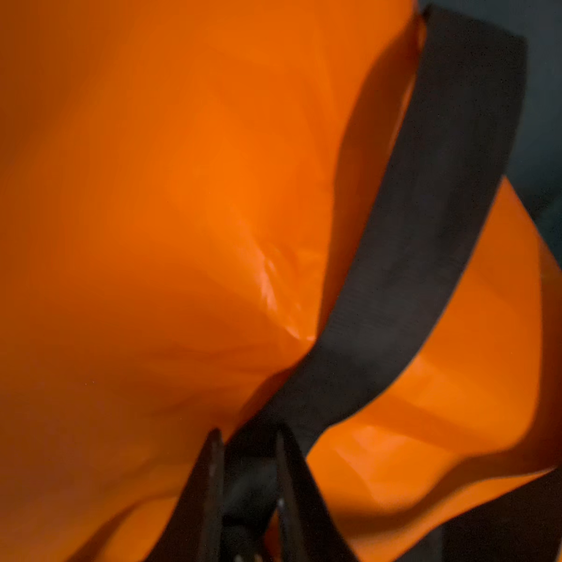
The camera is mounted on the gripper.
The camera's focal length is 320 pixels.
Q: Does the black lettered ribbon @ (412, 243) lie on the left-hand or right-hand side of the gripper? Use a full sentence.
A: Relative to my fingers, the black lettered ribbon @ (412, 243) is on my right.
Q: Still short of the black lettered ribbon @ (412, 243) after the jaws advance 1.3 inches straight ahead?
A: no
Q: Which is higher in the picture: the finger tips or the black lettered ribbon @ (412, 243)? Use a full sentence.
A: In the picture, the black lettered ribbon @ (412, 243) appears higher than the finger tips.
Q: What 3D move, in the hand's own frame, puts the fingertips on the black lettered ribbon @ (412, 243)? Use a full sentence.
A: The fingertips will meet the black lettered ribbon @ (412, 243) after a gripper-frame move of 1.7 inches right, 2.2 inches up and 0.6 inches forward.
